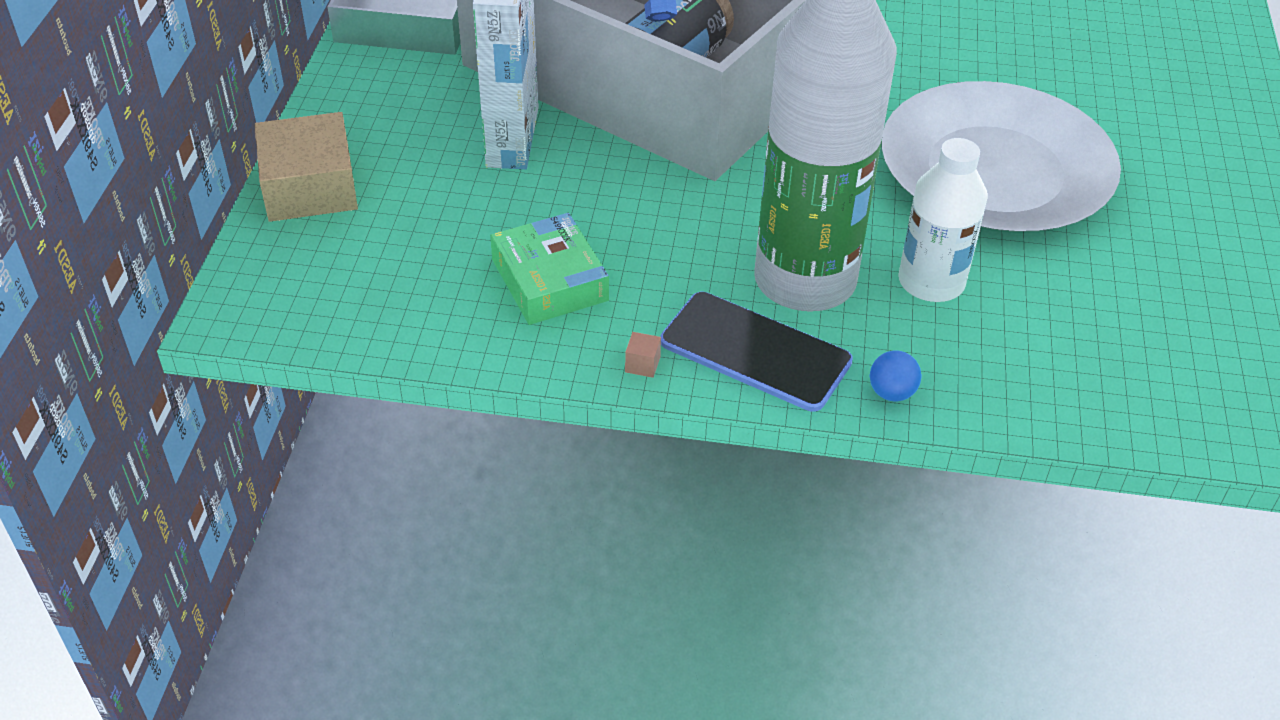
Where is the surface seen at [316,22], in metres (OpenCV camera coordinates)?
(-0.449, -0.468, 2.015)

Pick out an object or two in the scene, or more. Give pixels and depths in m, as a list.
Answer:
- ball (895, 375): 1.115 m
- box (549, 268): 1.197 m

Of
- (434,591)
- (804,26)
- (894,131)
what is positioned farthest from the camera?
(434,591)

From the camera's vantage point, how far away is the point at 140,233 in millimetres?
1548

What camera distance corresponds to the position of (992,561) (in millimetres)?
2016

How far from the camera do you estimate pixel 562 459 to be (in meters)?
2.128

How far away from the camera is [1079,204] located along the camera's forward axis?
1.286 metres

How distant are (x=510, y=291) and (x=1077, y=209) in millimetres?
503

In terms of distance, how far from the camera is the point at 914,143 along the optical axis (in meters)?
1.349

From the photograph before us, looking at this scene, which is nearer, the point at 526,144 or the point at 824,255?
the point at 824,255

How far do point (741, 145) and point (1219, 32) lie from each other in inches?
21.55

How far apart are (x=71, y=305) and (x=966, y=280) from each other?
0.852m

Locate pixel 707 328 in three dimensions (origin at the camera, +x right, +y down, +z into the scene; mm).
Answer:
(55, -26, 1183)

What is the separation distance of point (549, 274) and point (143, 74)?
59.0 centimetres

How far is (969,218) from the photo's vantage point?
1155 millimetres

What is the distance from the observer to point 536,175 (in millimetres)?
1325

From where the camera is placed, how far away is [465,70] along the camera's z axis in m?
1.433

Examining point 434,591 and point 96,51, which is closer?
point 96,51
